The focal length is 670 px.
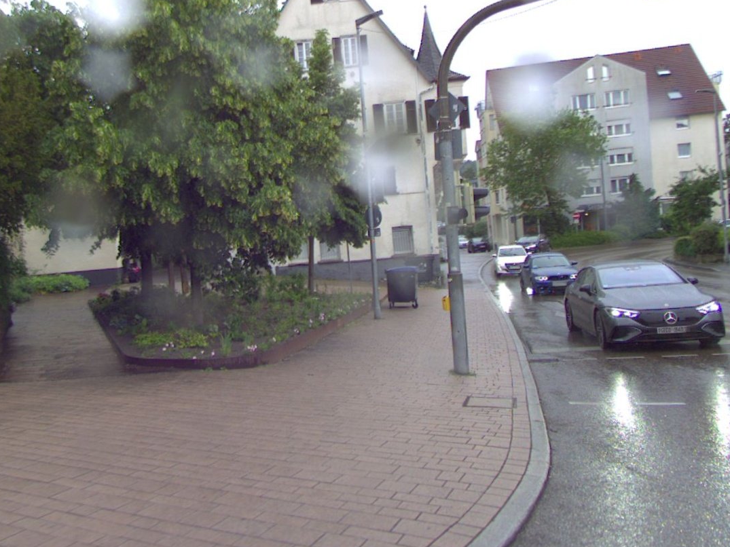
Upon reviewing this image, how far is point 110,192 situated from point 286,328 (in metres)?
4.40

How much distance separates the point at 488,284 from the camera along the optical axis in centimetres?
3107

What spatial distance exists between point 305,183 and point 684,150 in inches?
2646

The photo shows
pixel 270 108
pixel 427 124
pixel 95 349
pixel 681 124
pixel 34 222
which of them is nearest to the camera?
pixel 34 222

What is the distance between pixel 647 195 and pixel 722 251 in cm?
3134

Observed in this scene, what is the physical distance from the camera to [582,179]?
61.7 metres

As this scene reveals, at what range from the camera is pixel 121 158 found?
10.7 m

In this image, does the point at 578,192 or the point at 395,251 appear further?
the point at 578,192

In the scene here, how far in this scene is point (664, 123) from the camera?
7113 cm

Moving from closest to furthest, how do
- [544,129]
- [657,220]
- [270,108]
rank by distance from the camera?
[270,108], [544,129], [657,220]

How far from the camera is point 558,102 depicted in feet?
227

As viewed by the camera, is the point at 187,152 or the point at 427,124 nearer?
the point at 187,152

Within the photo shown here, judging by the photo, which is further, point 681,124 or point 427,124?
point 681,124

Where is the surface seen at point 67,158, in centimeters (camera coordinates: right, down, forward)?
(-499, -186, 1063)

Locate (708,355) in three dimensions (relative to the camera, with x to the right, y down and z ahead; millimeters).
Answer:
(5325, 1230, 11858)

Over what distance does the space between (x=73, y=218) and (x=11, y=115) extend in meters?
1.99

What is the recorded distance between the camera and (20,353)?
1147 cm

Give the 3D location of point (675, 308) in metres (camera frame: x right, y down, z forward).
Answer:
(5.12, 0.54, 12.50)

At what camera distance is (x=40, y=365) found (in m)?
10.4

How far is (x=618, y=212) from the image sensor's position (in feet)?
221

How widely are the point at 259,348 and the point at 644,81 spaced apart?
218 ft

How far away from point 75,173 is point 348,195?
41.8ft

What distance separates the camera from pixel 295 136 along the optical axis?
1341cm
